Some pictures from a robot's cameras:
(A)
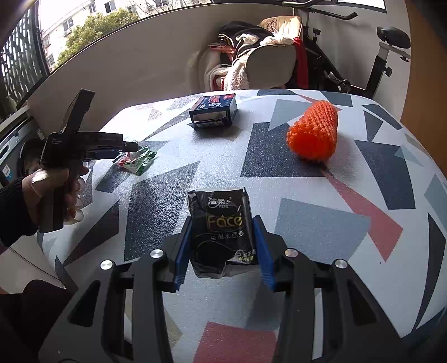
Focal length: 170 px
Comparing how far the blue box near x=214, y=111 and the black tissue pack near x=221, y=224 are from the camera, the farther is the blue box.
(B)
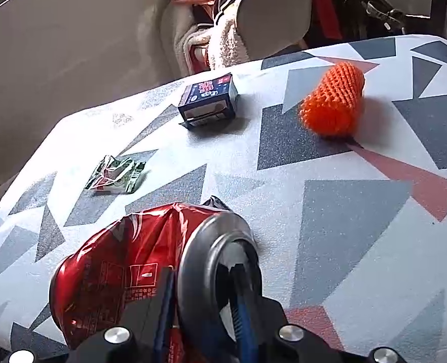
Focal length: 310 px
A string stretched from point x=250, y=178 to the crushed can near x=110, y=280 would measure 227 mm.
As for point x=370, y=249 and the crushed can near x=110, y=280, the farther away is point x=370, y=249.
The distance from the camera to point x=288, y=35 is 963 mm.
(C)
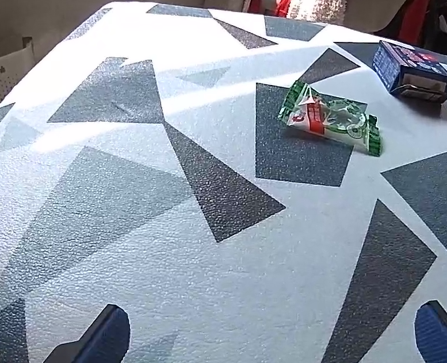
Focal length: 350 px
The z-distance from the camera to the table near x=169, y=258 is 204 mm.
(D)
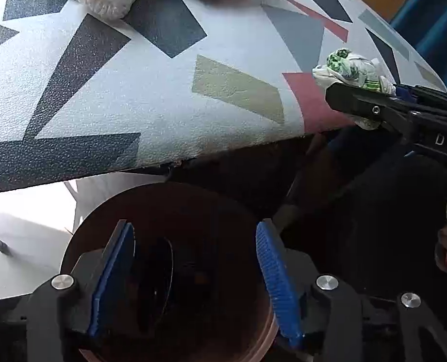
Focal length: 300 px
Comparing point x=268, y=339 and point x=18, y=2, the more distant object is point x=268, y=339.
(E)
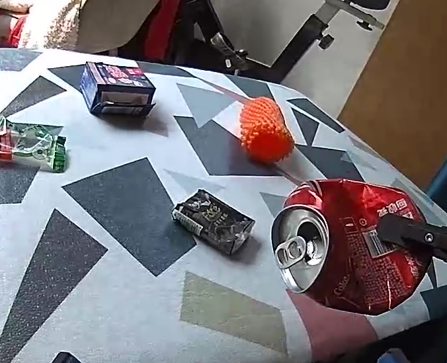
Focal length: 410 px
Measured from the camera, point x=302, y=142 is 636 mm away.
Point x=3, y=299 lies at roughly 235 mm from the camera.
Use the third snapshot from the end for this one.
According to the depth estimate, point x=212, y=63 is 392 mm from the camera.
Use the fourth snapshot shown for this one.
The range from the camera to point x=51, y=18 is 226 mm.
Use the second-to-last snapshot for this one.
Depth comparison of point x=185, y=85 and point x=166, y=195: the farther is point x=166, y=195.
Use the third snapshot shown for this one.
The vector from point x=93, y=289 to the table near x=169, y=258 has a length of 49 mm.
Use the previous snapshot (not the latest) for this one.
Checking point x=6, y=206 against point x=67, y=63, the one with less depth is point x=67, y=63.
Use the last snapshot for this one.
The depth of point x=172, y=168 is 442 mm.
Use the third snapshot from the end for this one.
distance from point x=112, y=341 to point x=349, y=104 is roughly 295 mm
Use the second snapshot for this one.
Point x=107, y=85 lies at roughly 1263 mm from the camera.
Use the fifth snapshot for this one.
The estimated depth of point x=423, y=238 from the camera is 223 mm.
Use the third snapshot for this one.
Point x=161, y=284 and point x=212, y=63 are 280 mm apart.
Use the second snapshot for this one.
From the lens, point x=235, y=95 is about 491 mm away.
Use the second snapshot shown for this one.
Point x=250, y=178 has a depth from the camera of 336 mm.
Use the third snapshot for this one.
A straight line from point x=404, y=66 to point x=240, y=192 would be 262 mm long.
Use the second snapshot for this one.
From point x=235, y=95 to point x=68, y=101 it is 1016 mm.
